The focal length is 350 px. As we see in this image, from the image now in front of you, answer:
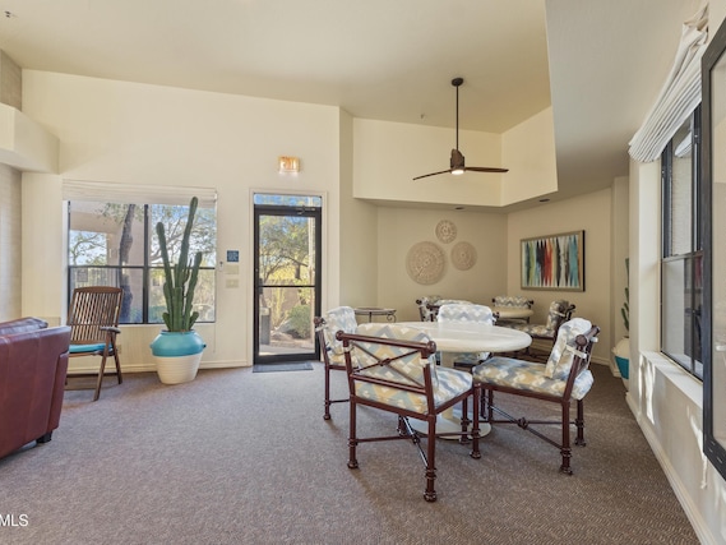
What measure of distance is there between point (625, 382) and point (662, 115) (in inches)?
104

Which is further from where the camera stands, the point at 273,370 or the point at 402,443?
the point at 273,370

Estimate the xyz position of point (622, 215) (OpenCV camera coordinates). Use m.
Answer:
(3.09, -0.69, 4.41)

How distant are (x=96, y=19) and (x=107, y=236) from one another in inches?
86.5

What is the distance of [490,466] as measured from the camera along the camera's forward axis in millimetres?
2162

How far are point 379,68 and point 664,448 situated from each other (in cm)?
395

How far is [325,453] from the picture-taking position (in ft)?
7.40

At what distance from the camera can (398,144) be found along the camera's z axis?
510 cm

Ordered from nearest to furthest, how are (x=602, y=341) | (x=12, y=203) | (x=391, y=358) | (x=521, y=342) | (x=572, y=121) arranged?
(x=391, y=358) < (x=521, y=342) < (x=572, y=121) < (x=12, y=203) < (x=602, y=341)

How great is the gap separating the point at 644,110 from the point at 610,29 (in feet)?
3.70

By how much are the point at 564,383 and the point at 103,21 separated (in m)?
4.58

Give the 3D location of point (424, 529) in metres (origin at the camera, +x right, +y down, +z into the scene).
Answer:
(0.27, 1.15, 1.61)

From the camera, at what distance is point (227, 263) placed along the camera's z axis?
14.2ft

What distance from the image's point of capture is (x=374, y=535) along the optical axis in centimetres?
156

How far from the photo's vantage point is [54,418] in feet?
7.57

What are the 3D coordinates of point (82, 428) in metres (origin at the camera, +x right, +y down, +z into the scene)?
(-2.11, 1.17, 2.55)

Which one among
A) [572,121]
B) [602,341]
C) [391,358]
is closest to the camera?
[391,358]

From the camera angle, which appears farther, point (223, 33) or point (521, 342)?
point (223, 33)

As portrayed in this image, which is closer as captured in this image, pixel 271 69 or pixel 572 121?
pixel 572 121

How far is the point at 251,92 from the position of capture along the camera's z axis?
4.29 meters

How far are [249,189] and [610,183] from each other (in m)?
4.45

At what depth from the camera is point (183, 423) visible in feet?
8.84

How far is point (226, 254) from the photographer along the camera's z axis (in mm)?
4329
